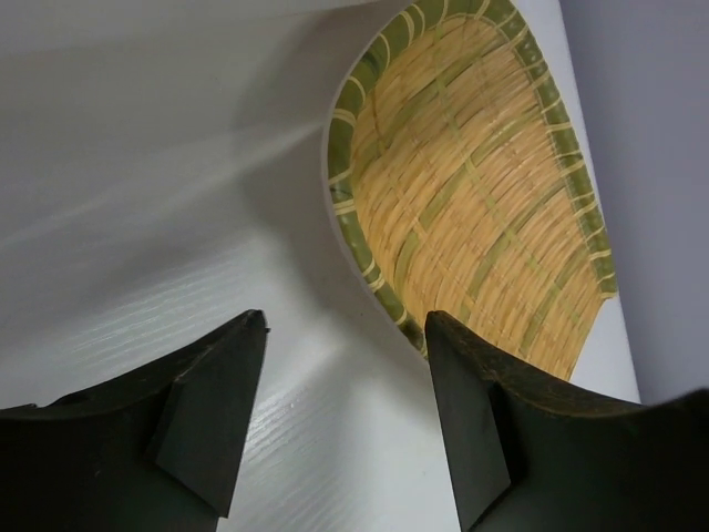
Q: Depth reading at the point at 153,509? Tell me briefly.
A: Around 7.5 cm.
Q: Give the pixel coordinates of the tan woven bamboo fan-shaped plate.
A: 476,188
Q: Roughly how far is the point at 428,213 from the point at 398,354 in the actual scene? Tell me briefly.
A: Roughly 6.3 cm.
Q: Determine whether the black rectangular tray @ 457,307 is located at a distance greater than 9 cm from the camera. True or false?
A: The camera can't see the black rectangular tray from here.
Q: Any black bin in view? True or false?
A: False.
